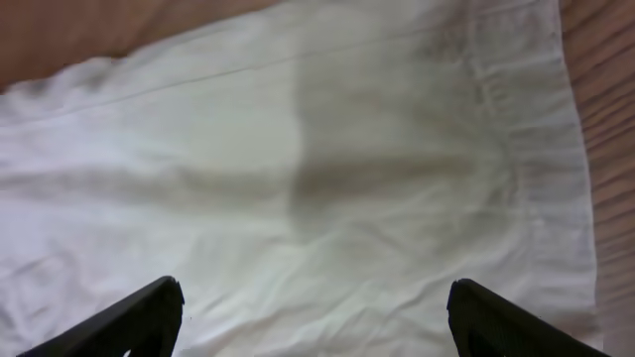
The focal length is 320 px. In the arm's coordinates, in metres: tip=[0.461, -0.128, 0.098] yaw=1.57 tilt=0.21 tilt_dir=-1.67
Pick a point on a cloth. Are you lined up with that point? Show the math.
Cloth: at (318, 160)
Spot straight below the gripper: (352, 170)
Gap right in the picture ≈ -0.019 m
Gap up in the picture ≈ 0.005 m
Picture right, in the arm's axes = (cos(yaw), sin(yaw)) = (cos(1.57), sin(1.57)) = (0.001, 1.000)
Picture up, in the arm's axes = (-sin(yaw), cos(yaw)) = (-1.000, 0.001)
Move = gap right × picture right + gap up × picture up = -0.019 × (0.001, 1.000) + 0.005 × (-1.000, 0.001) = (-0.005, -0.019) m
Goal = tip + move = (0.461, -0.128) + (-0.005, -0.019) = (0.456, -0.147) m
Distance to move = √((-0.005)² + (-0.019)²) = 0.01965 m
Lined up (within 0.02 m)? 0.01965 < 0.02, so yes
